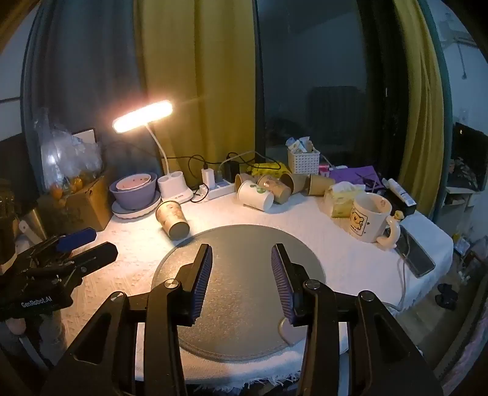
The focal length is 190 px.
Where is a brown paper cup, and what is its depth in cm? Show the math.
Location: (170, 215)
Edges: (161, 225), (184, 215)
Size in pixels = sqrt((184 - 161)^2 + (225 - 215)^2) = 25 px
Physical size: about 5.6 cm
Distance from the camera = focal length * physical size / size in pixels = 190 * 5.6 / 25 = 42.6 cm
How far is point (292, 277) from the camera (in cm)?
8.3
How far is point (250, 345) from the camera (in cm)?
19.6
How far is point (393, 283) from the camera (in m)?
0.240
